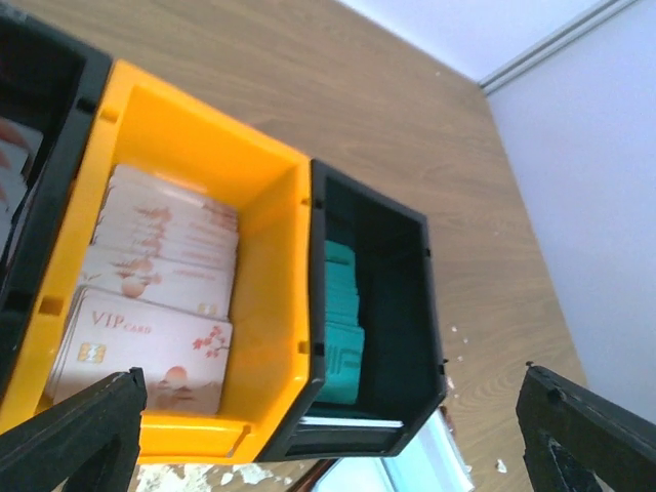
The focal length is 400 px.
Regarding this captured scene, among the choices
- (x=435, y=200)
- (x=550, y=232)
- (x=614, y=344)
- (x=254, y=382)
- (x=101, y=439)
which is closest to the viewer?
(x=101, y=439)

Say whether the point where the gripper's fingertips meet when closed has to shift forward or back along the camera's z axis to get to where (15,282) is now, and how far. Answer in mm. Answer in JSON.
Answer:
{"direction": "forward", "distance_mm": 44}

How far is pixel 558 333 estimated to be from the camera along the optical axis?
0.635m

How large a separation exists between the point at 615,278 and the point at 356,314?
570 millimetres

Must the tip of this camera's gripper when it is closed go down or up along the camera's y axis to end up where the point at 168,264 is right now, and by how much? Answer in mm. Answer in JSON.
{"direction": "up", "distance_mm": 25}

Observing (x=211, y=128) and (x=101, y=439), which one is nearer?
(x=101, y=439)

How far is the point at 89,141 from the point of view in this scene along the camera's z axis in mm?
168

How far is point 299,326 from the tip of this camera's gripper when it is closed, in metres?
0.116

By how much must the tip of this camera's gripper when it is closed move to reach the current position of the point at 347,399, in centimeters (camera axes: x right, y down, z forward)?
(1.5, 7.7, 20.4)

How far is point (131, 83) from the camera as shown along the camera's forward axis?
0.190 m

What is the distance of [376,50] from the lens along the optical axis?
0.540m

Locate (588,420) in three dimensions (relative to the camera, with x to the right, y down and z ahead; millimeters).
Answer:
(45, 29, 69)

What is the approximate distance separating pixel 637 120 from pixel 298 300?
717mm

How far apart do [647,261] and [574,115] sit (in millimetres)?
281

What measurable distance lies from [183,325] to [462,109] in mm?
614

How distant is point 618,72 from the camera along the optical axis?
0.667 meters

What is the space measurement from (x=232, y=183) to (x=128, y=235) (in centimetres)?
7.2

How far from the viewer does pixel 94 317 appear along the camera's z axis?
20.4 centimetres

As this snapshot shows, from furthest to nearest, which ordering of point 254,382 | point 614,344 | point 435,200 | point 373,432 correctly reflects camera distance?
point 614,344 > point 435,200 > point 373,432 > point 254,382

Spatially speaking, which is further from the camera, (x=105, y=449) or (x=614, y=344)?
(x=614, y=344)

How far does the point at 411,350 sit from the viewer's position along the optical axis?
0.295 m

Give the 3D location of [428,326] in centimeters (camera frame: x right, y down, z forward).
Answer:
(7.4, 5.5, 29.0)

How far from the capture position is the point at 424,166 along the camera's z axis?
521 mm

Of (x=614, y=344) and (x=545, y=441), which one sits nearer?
(x=545, y=441)

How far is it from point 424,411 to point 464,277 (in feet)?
0.846

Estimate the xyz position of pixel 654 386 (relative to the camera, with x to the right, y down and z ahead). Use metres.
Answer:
(0.519, 0.216, 0.630)

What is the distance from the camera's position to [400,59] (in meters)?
0.580
